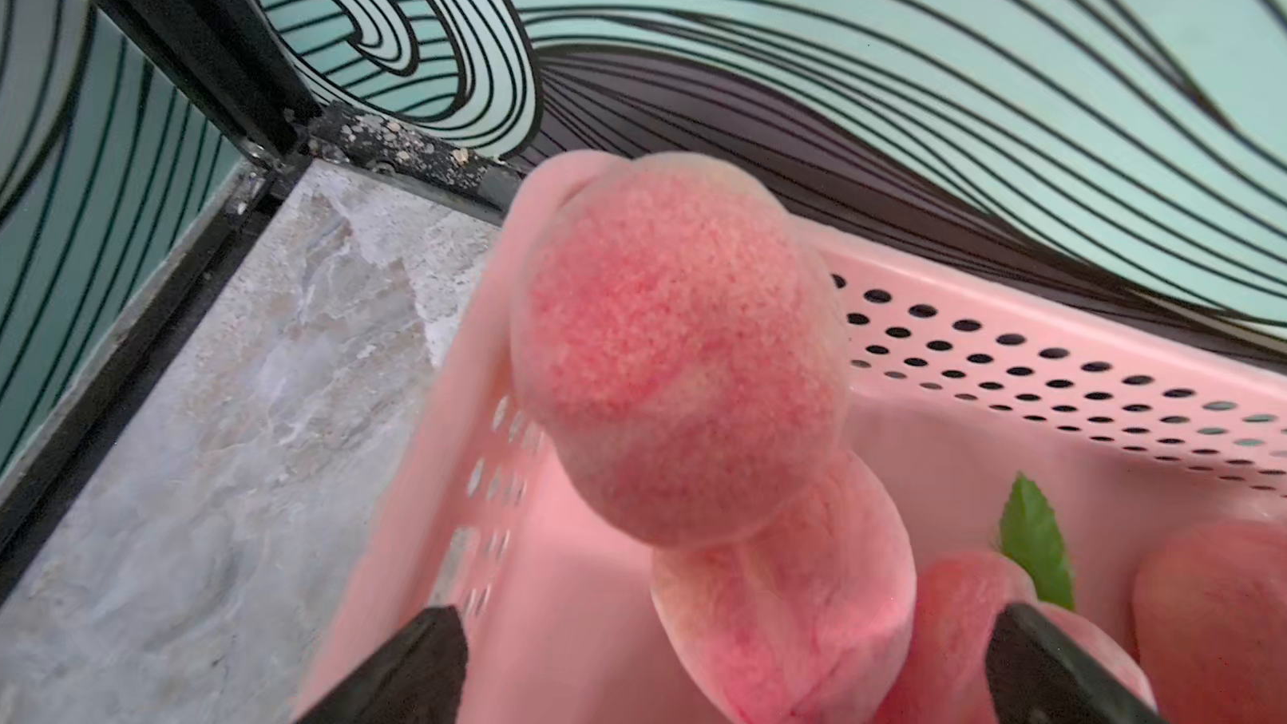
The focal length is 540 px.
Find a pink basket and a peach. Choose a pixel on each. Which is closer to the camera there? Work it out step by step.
Pink basket: at (1159, 437), depth ~ 20.0 cm
Peach: at (782, 609), depth ~ 12.9 cm
Depths: 12.9 < 20.0
Closer to the camera: peach
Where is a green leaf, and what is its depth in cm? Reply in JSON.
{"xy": [1027, 526], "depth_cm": 17.4}
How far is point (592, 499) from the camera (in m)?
0.103
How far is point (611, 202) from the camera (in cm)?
10.1
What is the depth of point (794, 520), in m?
0.136
